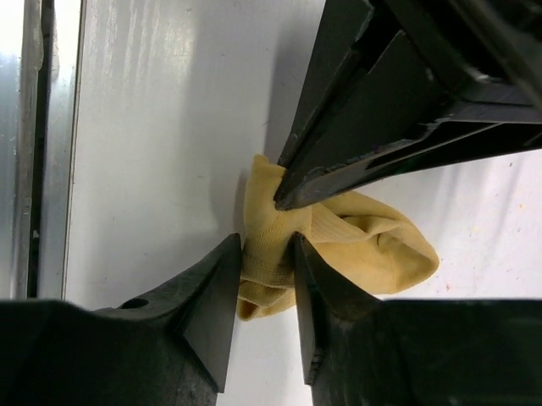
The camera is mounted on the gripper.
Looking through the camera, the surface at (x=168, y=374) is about 62 mm away.
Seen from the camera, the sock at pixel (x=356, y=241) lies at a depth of 177 mm.
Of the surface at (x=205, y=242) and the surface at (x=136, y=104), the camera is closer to the surface at (x=136, y=104).
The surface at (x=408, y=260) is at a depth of 192 mm.
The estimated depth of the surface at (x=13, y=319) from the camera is 33 mm.
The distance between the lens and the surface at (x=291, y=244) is 141 mm.
